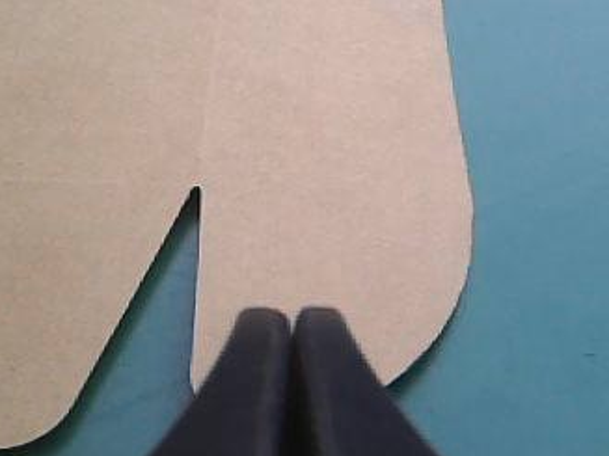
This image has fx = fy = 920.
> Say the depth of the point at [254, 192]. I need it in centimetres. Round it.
Around 34 cm.
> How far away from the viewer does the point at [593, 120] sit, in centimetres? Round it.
Around 38 cm.
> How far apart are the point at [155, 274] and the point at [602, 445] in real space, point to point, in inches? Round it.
Around 6 in.
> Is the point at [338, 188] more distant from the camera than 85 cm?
No.
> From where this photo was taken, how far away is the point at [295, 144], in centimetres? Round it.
Around 36 cm.
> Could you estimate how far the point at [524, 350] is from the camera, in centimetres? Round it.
Around 31 cm.
